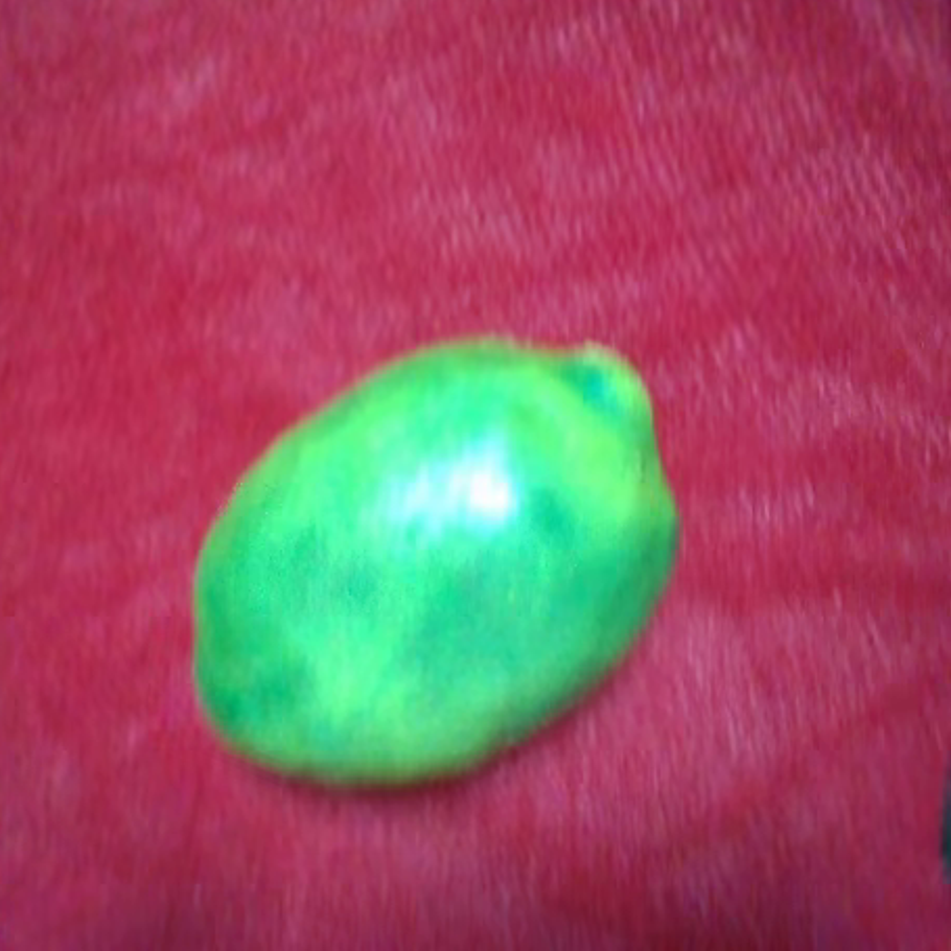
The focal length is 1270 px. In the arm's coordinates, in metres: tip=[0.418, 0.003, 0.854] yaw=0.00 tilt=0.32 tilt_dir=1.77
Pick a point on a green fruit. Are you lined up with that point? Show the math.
Green fruit: at (446, 552)
Spot straight below the gripper: (452, 627)
Offset right in the picture: about -0.001 m
Offset up in the picture: about 0.011 m
Picture right, in the arm's axes = (cos(yaw), sin(yaw)) = (cos(0.00), sin(0.00)) = (1.000, 0.000)
Picture up, in the arm's axes = (-sin(yaw), cos(yaw)) = (0.000, 1.000)
Move = offset right * picture right + offset up * picture up = -0.001 * (1.000, 0.000) + 0.011 * (0.000, 1.000) = (-0.001, 0.011) m
Goal = tip + move = (0.418, 0.003) + (-0.001, 0.011) = (0.417, 0.014) m
Distance to move = sqrt((-0.001)^2 + 0.011^2) = 0.011 m
Lined up (within 0.02 m)? 0.011 < 0.02, so yes
